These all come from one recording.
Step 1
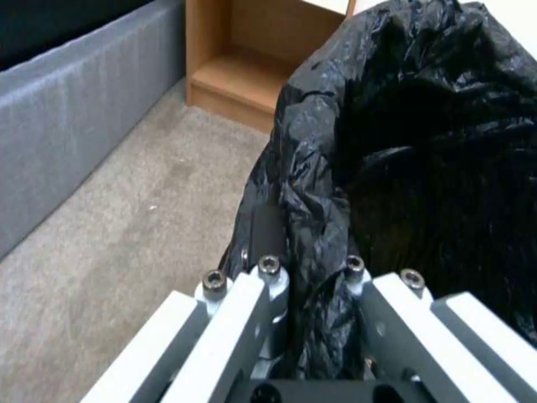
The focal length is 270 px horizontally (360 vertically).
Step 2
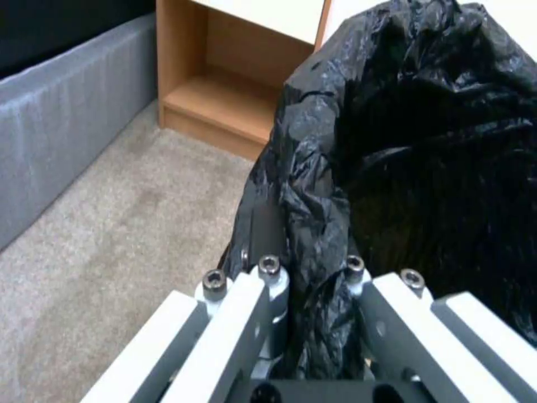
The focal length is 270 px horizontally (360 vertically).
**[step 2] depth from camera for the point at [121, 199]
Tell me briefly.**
592 millimetres from the camera.

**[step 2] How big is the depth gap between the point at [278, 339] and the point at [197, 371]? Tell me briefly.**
It's 35 millimetres farther away.

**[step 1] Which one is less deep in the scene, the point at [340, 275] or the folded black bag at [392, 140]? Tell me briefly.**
The point at [340, 275], I think.

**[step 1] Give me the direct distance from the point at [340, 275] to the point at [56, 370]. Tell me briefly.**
About 423 millimetres apart.

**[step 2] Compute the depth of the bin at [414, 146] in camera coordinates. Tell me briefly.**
Approximately 200 millimetres.

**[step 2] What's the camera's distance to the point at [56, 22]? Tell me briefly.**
The point at [56, 22] sits about 491 millimetres away.

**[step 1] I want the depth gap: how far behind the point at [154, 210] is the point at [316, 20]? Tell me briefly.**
Roughly 339 millimetres.

